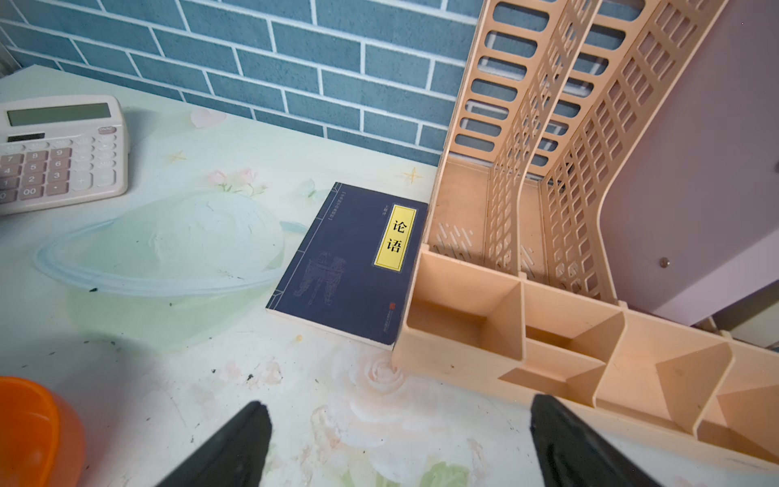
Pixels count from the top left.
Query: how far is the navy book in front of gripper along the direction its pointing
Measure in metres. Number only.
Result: 0.188
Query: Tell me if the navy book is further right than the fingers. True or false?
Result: false
